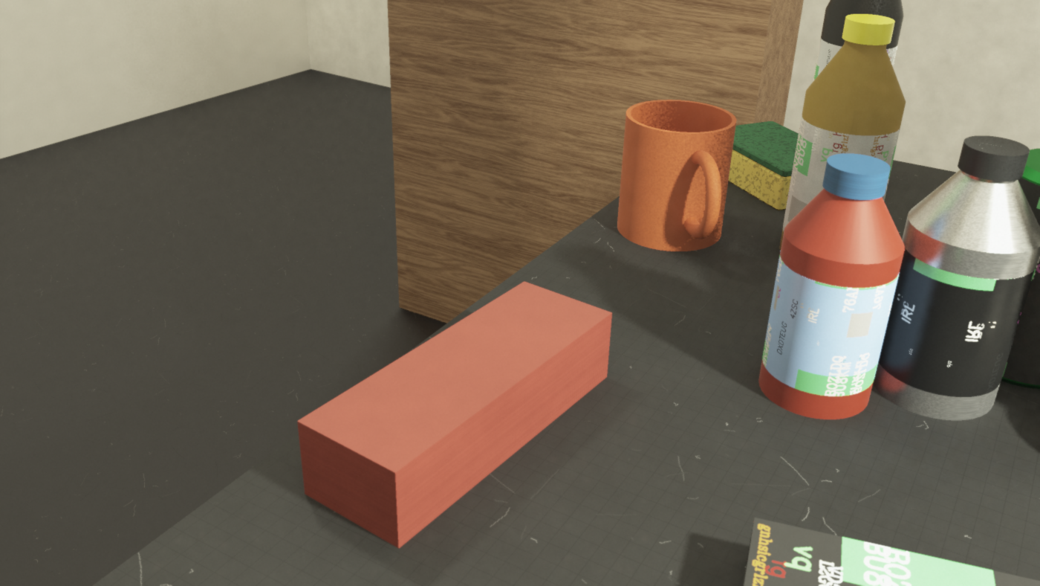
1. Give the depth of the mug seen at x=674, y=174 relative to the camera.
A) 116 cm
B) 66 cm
B)
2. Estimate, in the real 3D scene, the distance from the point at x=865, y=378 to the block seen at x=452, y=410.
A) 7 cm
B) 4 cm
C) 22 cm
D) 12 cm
C)
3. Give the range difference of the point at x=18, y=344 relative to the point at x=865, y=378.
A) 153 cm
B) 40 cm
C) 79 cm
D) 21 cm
A)
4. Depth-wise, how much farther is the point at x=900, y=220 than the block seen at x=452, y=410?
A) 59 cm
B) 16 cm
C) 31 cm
C)
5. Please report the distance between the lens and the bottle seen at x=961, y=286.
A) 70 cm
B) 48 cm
B)
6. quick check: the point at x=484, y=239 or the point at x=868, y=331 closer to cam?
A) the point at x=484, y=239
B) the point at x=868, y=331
B)
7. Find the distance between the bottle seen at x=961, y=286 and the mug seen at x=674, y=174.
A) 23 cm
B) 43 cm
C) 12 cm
A)
